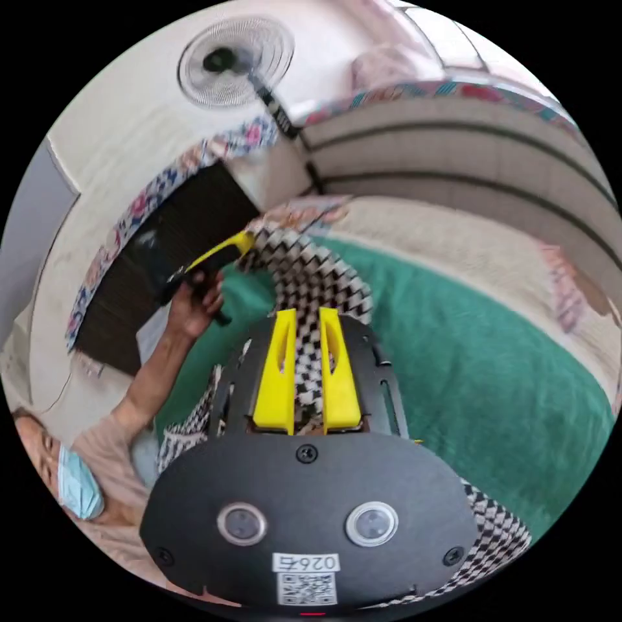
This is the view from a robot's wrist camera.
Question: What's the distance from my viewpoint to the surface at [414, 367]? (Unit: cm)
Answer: 20.4 cm

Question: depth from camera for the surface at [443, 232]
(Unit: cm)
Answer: 30.3 cm

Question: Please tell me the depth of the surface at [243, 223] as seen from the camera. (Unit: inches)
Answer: 37.5 in

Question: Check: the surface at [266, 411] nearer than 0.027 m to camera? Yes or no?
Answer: no

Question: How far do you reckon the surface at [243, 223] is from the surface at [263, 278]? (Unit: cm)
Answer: 69.7 cm

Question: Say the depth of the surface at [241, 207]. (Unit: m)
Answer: 0.898 m

